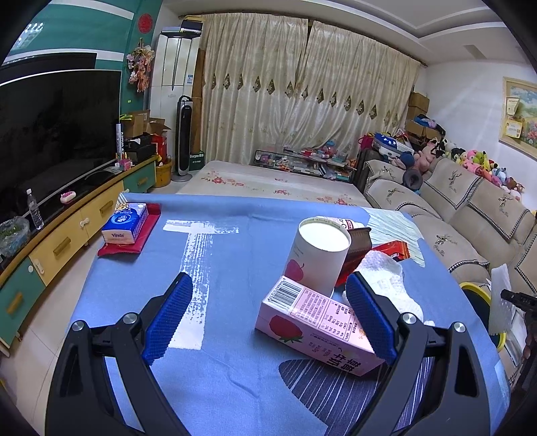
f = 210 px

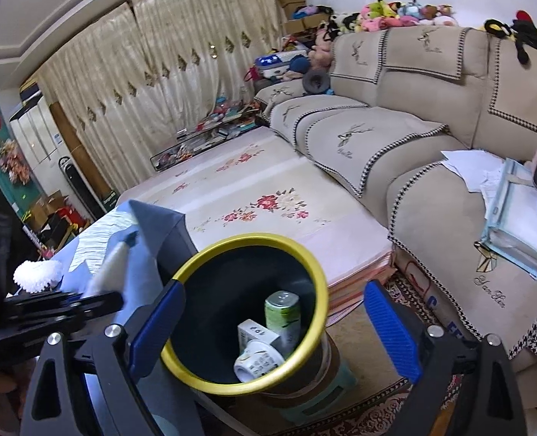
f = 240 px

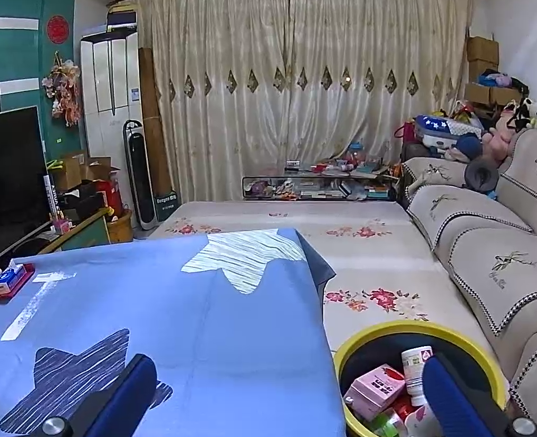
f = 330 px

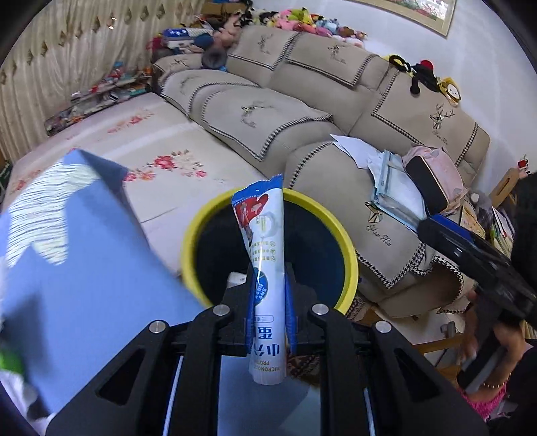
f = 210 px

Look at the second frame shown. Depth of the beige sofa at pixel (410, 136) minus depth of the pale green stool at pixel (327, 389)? 34.9 cm
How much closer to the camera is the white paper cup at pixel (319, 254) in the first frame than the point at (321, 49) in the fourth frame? 83.6 cm
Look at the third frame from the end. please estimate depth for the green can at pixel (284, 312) 35.4 cm
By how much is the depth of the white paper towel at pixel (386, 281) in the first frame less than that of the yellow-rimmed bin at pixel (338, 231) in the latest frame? 11.9 cm
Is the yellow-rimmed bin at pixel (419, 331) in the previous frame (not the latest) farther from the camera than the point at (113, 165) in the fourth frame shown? yes
